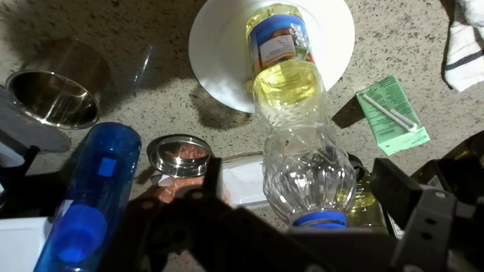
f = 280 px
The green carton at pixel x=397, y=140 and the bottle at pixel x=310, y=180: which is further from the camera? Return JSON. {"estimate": "green carton"}
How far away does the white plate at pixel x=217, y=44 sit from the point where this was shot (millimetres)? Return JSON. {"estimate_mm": 373}
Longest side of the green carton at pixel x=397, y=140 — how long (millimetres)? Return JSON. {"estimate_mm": 114}
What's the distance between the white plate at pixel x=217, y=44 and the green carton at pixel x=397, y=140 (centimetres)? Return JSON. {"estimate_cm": 28.1}
